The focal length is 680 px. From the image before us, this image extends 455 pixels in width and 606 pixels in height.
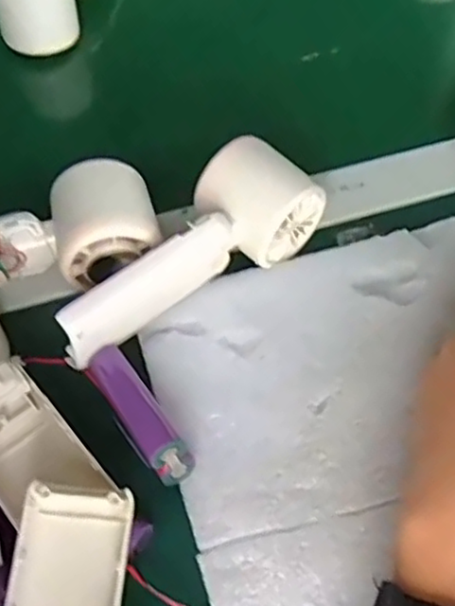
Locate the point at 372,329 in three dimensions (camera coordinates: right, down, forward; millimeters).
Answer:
(78, 15, 365)

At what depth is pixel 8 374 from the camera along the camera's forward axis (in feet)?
1.064

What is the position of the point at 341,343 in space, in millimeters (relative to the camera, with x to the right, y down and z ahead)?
(60, 21, 359)

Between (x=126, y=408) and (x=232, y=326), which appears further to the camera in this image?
(x=232, y=326)

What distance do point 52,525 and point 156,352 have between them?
0.365ft

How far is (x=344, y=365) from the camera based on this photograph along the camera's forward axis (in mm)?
352

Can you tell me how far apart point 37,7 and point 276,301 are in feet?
0.915

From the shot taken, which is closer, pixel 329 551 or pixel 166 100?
pixel 329 551

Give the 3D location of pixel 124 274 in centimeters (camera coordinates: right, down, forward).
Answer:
(-5.0, -1.4, 33.1)

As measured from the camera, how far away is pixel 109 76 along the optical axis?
643 millimetres

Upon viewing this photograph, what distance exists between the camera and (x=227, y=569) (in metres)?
0.296

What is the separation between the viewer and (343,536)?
0.303 metres

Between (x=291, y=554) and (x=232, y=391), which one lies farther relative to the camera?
(x=232, y=391)

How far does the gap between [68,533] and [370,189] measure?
0.278 m

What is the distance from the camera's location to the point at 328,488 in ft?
1.038

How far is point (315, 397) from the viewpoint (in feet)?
1.122

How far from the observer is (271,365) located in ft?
1.152

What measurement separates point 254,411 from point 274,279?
80 millimetres

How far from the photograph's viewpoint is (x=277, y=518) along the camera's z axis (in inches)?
12.15

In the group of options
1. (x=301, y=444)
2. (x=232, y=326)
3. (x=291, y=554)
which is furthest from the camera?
(x=232, y=326)

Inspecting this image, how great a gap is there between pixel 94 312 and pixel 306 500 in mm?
132

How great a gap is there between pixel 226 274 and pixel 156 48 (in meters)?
0.341

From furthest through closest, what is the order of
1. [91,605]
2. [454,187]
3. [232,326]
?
[454,187] → [232,326] → [91,605]
